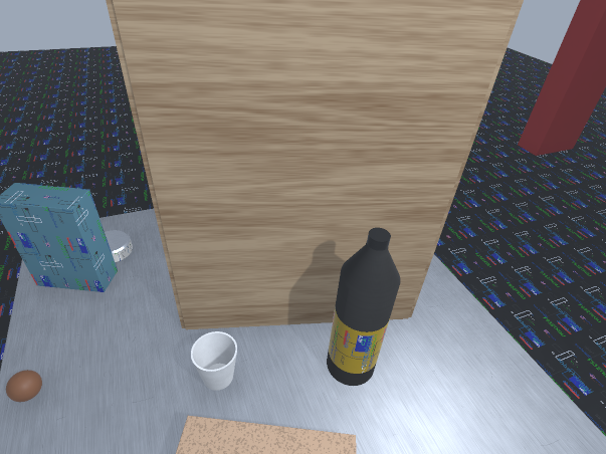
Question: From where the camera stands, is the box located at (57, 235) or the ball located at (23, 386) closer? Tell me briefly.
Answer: It's the ball.

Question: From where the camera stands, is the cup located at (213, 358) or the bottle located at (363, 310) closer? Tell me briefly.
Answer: It's the bottle.

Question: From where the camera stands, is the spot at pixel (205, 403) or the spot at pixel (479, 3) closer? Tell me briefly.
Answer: It's the spot at pixel (479, 3).

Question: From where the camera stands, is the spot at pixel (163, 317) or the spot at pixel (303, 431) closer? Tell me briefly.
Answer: It's the spot at pixel (303, 431).

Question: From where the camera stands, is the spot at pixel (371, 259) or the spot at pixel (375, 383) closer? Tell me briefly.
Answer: It's the spot at pixel (371, 259).

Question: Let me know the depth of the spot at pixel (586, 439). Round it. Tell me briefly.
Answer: The camera is 64 cm from the spot at pixel (586, 439).

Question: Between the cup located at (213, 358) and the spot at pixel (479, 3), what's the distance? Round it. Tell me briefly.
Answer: approx 65 cm

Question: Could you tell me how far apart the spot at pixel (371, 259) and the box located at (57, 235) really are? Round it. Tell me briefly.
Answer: I'd say 58 cm.

